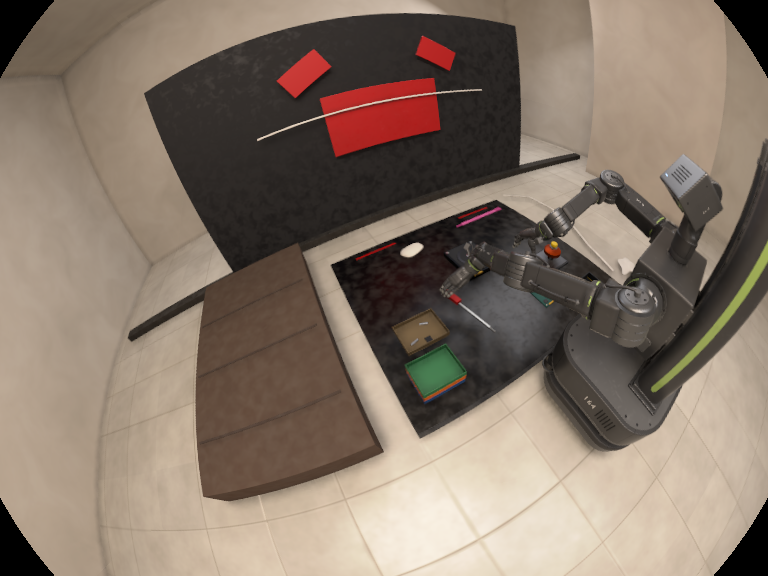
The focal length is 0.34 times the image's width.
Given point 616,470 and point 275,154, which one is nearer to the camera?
point 616,470

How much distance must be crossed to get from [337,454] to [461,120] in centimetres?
193.0

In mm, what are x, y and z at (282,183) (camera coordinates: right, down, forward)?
(-567, -584, 1321)

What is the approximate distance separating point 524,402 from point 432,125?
61.39 inches

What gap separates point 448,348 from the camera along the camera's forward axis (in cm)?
86.1

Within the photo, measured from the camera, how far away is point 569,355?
58.2 cm

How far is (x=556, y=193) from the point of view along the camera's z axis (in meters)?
1.640

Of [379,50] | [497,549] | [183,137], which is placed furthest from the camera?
[379,50]

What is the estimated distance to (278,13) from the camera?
1271mm

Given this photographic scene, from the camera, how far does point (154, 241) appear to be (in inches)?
79.90

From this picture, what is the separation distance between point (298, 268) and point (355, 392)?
68.6cm

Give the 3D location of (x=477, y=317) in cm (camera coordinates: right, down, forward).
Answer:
(37.4, 11.8, 100.6)

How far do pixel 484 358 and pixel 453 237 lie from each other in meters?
0.754

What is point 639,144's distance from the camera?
120.0cm

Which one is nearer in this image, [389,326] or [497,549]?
[497,549]

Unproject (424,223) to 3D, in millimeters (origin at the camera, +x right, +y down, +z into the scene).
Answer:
(250, -399, 1584)

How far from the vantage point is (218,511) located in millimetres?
581

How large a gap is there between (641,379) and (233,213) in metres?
1.882

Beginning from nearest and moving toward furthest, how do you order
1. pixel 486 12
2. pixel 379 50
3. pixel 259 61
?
pixel 259 61 → pixel 379 50 → pixel 486 12

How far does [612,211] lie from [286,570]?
265.9cm

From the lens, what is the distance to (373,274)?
51.61 inches

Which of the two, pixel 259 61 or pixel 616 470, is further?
pixel 259 61

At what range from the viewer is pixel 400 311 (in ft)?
3.652
